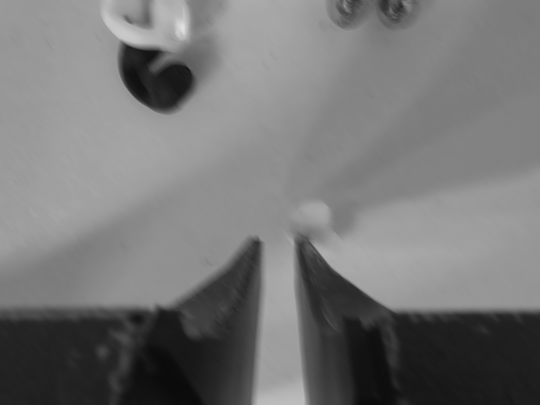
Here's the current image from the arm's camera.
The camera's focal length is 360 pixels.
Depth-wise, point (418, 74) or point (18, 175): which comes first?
Between point (418, 74) and point (18, 175), the lens is nearest to point (418, 74).
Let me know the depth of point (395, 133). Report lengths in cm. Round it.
The range from the camera to point (395, 133) is 14 centimeters.
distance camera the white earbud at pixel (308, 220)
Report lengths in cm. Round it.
The camera is separated from the white earbud at pixel (308, 220) by 16 centimeters.
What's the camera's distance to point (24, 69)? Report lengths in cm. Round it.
Looking through the camera, point (24, 69) is about 13 centimeters away.
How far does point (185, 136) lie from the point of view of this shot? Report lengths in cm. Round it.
Seen from the camera, point (185, 136) lies at a depth of 14 centimeters.
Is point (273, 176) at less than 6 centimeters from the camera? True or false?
false
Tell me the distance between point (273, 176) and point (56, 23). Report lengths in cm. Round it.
Measured in 3D, the distance from point (273, 176) to point (56, 23) is 9 centimeters.
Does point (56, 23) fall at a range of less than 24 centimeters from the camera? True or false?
true
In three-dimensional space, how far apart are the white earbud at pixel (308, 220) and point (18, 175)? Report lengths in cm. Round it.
A straight line from the white earbud at pixel (308, 220) to point (18, 175) would be 12 centimeters long.
